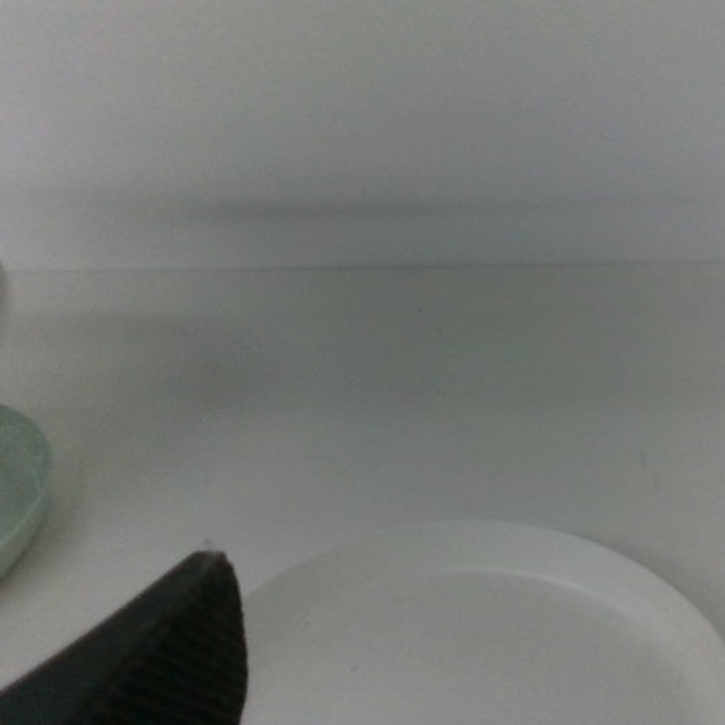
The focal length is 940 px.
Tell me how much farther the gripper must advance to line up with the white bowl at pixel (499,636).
roughly 178 millimetres
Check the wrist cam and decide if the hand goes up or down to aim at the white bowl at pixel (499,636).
down
